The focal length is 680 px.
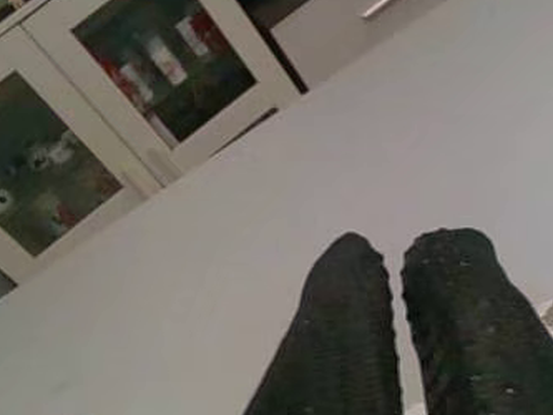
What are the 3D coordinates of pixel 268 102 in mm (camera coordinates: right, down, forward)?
(-15, -226, 1460)

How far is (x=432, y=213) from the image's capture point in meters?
0.344

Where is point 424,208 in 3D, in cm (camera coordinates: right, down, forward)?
(7.9, 0.1, 35.2)

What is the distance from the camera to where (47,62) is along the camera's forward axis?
4.353 feet

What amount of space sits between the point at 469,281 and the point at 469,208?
0.857 ft

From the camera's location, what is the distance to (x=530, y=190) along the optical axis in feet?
1.024

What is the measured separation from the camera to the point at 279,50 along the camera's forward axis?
1.441 meters

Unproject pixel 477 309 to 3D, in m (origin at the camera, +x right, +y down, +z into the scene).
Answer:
(0.022, 0.011, 0.073)

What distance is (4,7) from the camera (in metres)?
1.532

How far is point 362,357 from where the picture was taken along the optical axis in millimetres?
70

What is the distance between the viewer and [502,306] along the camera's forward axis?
73 millimetres

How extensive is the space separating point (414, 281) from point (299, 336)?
0.020 metres

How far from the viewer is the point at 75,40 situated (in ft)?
4.344

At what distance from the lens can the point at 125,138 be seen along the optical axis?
1.417 m
